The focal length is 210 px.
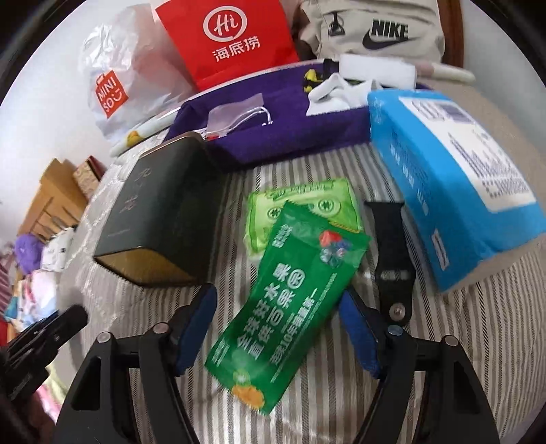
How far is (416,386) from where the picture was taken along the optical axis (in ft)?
0.253

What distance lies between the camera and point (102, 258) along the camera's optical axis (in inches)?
4.44

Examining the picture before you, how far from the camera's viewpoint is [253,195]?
15.1 centimetres

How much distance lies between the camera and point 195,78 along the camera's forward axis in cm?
34.3

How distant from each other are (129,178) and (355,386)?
235mm

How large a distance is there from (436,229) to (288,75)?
1.069 ft

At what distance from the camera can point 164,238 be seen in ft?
0.367

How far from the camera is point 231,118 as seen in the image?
247mm

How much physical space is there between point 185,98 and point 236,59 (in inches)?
5.46

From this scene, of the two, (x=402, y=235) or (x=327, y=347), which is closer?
(x=327, y=347)

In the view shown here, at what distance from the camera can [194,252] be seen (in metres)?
0.140

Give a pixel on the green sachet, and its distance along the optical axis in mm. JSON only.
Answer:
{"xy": [290, 301], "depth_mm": 111}

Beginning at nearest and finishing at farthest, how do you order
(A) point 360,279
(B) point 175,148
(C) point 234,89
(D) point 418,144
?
(D) point 418,144, (A) point 360,279, (B) point 175,148, (C) point 234,89

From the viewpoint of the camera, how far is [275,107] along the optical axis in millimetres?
258

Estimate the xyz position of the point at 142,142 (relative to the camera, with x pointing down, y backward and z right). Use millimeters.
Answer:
(-201, -369, -302)

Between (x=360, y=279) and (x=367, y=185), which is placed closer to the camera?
(x=360, y=279)

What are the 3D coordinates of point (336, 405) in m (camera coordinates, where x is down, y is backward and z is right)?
(0.099, -0.086, 0.034)

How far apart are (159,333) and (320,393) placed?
9.2 cm
